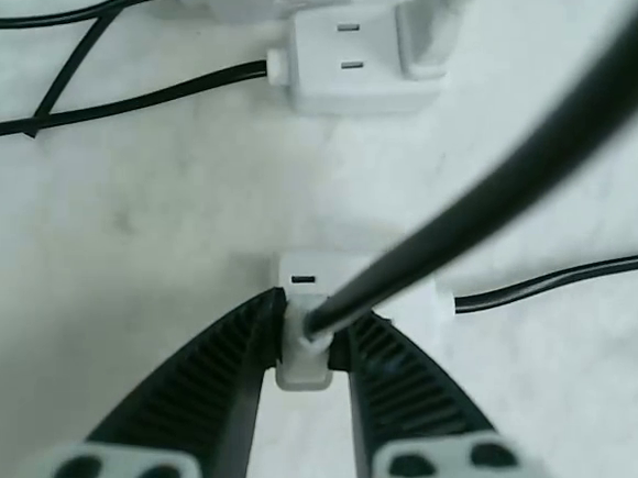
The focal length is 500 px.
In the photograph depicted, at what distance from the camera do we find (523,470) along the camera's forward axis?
75 millimetres

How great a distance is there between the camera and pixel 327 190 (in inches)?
6.51

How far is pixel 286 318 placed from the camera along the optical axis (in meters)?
0.126

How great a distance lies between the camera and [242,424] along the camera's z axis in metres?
0.099

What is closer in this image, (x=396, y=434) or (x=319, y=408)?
(x=396, y=434)

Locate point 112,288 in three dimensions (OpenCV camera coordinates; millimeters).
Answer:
(-65, 16, 158)

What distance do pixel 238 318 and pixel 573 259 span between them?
0.118 m

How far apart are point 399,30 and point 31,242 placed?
0.441 feet

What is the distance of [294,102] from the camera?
0.163 meters

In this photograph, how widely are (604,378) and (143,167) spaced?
0.167 metres

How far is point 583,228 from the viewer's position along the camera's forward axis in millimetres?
172

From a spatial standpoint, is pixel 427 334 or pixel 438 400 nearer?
pixel 438 400

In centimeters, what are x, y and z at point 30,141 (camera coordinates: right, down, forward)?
(-9.3, -3.2, 15.9)

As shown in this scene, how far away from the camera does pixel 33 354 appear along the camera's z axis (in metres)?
0.154

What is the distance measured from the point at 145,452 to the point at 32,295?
0.102 metres

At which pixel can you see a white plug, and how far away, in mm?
(299, 362), 122 mm

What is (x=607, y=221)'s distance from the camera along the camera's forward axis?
173mm

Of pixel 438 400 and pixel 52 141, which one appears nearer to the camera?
pixel 438 400
